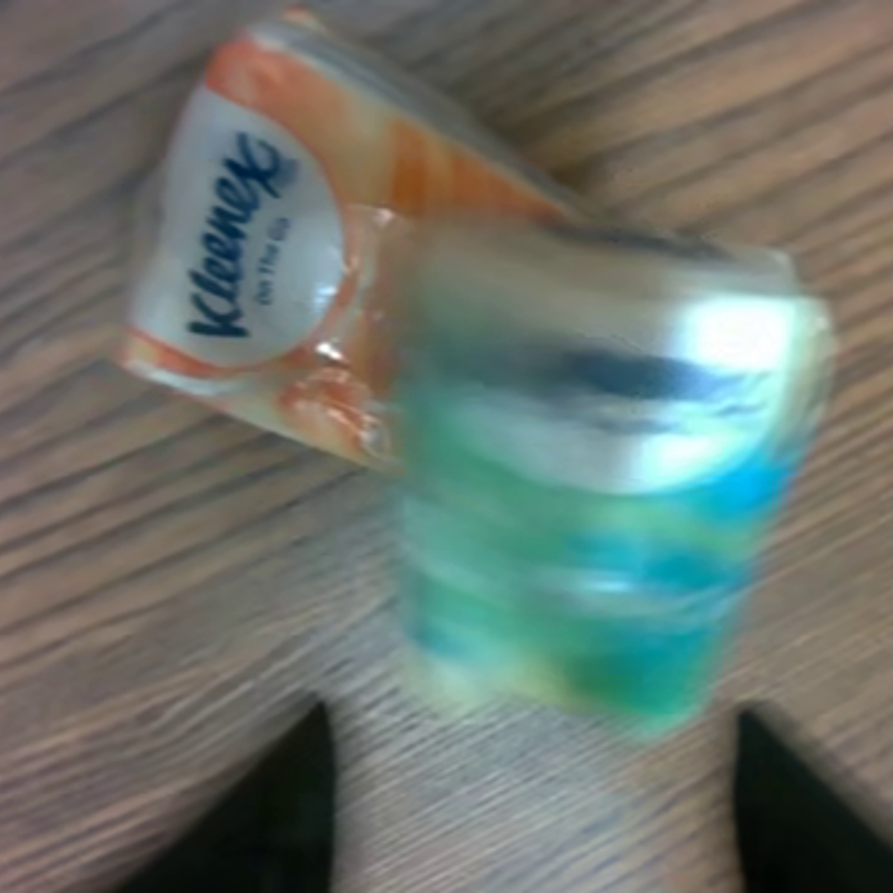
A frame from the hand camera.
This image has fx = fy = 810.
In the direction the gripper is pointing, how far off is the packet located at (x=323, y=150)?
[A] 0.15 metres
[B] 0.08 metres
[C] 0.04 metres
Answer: C
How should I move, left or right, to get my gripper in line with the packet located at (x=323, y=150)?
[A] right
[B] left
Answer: B
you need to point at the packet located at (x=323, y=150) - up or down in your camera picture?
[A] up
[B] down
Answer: A
